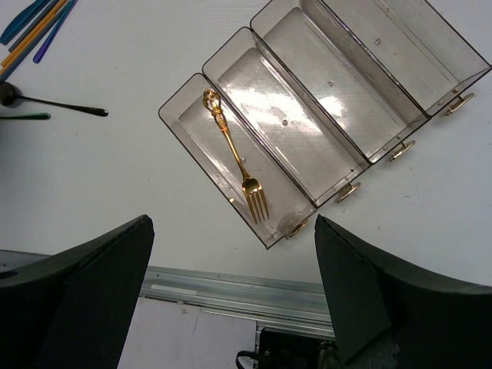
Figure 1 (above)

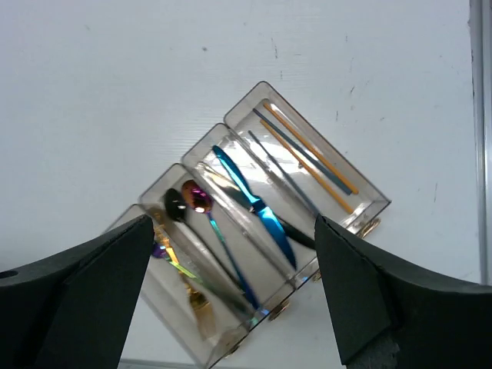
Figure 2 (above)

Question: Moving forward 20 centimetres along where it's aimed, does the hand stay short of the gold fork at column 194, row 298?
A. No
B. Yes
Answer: A

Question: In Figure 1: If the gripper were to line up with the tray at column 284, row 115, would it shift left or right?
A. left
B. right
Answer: B

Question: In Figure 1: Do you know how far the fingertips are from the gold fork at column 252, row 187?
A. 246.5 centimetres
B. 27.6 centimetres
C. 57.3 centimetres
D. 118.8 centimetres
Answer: B

